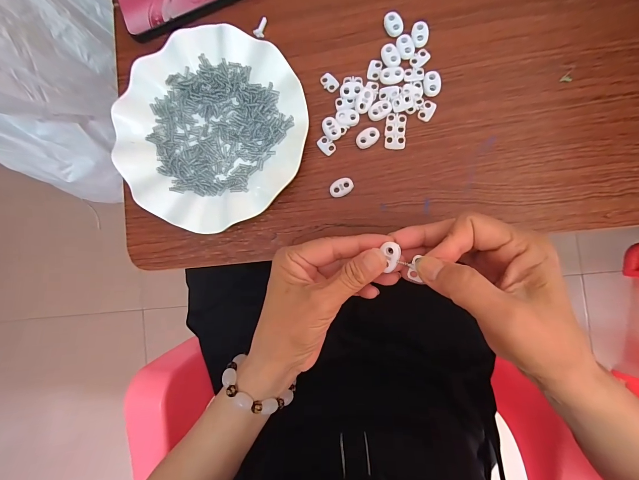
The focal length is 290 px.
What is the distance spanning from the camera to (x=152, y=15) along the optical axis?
11.64 inches

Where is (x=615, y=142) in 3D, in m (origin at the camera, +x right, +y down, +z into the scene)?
(0.258, -0.085, 0.254)

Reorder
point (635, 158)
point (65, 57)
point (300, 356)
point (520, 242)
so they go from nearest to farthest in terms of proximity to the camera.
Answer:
point (520, 242) → point (300, 356) → point (635, 158) → point (65, 57)

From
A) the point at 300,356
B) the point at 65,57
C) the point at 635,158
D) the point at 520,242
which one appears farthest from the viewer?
the point at 65,57

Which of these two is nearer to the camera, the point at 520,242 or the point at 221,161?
the point at 520,242

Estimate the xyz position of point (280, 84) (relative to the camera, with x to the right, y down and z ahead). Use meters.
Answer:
(-0.036, -0.145, 0.271)

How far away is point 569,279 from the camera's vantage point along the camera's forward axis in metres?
0.737

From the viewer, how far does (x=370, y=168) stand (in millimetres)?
277

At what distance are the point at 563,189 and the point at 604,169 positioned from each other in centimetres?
3.7

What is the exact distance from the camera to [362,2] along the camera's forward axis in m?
0.292

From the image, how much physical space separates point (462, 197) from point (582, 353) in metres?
0.145

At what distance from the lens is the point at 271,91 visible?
275mm

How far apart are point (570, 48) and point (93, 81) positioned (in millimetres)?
676

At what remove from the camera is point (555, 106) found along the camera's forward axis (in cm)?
26.1

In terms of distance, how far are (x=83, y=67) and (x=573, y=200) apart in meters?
0.709

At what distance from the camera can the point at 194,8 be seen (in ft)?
0.961

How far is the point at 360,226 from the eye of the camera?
0.276 metres

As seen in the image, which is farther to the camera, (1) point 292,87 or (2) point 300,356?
(1) point 292,87

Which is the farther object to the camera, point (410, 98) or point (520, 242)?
point (410, 98)

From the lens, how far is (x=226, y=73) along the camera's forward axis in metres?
0.283

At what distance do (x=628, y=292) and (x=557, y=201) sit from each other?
71.9cm

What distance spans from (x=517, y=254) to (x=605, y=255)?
2.581ft

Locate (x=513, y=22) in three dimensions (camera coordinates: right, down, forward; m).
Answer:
(0.180, -0.201, 0.269)
